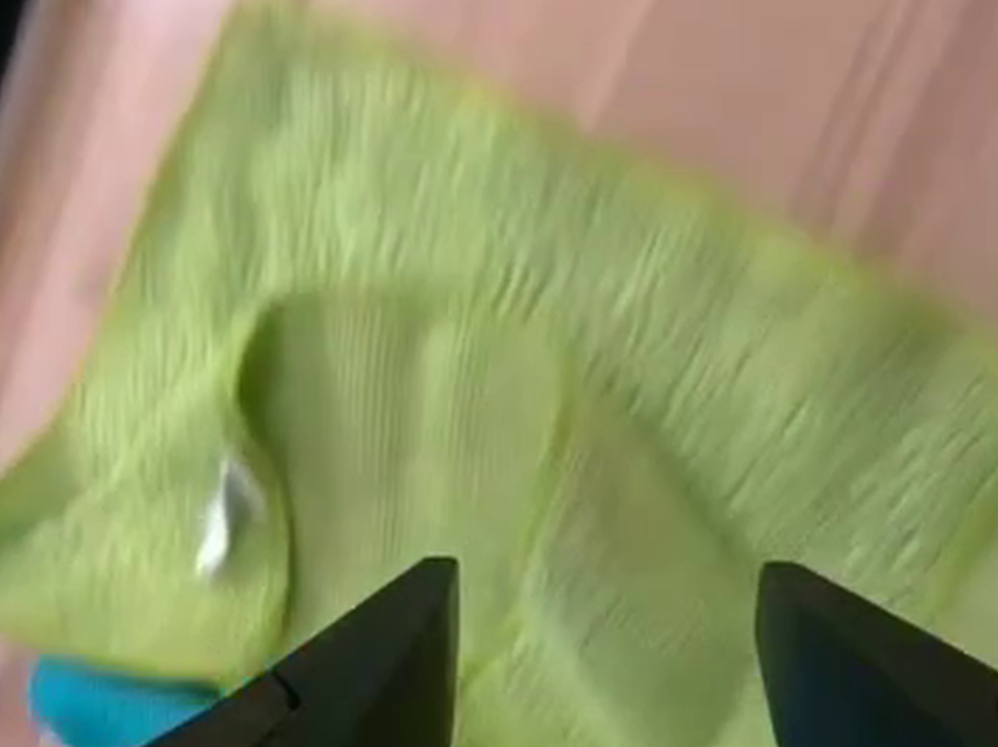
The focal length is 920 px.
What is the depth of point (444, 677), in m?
0.092
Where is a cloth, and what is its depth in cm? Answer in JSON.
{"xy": [105, 711], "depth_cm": 26.8}
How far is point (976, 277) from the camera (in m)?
0.183
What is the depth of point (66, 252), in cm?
26.7
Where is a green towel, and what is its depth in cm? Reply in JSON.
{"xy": [469, 345], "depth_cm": 22.3}
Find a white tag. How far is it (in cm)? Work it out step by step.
Pixel: (238, 505)
Opposite edges: (211, 576), (248, 473)
Apparent size = sqrt((248 - 211)^2 + (576 - 473)^2) = 109 px
Actual size: about 3.1 cm
Distance from the camera = focal length * actual size / apparent size = 920 * 3.1 / 109 = 26.2 cm
